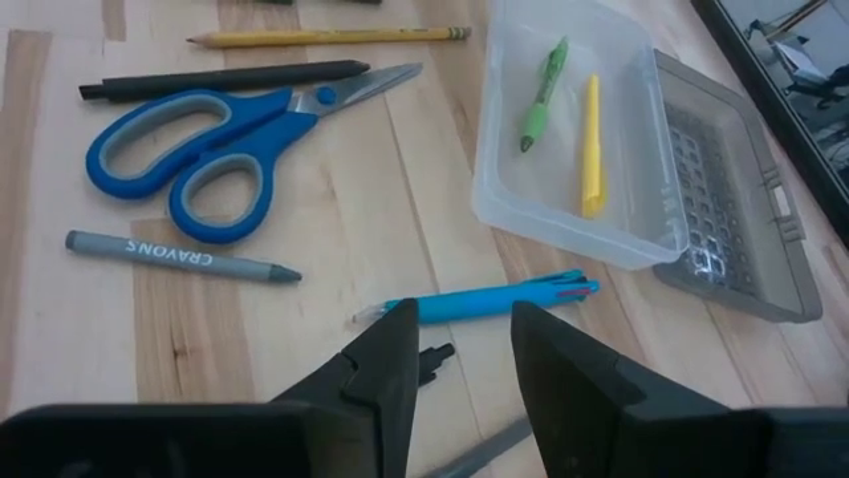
Q: Scanning the image from right to left, is the yellow marker at (589, 167) passed before the grey crayon at (179, 255)?
A: yes
Q: Which way should the yellow marker at (589, 167) slide to reach the farther side edge of the photo, left or right?
A: left
Q: To slide the yellow pencil at (330, 37) until it touches the grey crayon at (179, 255), which way, right or left, must the yellow pencil at (330, 37) be pushed as seen in the image?
A: left
